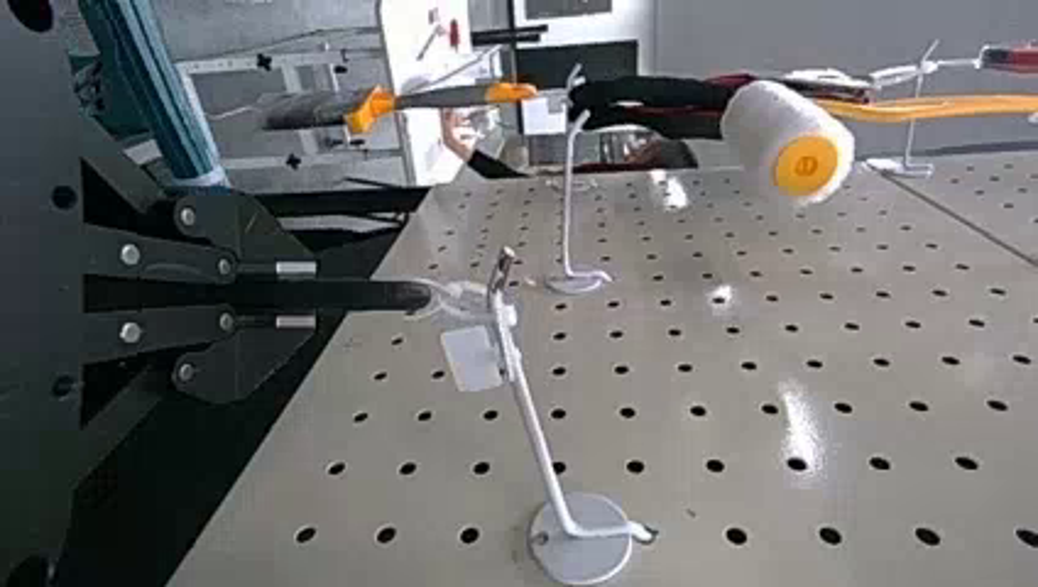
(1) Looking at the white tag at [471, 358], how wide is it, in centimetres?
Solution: roughly 1.4 centimetres
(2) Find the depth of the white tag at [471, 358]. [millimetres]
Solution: roughly 148 millimetres
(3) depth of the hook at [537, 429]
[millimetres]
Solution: roughly 155 millimetres
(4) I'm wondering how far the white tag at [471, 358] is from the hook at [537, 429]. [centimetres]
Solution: roughly 2.9 centimetres
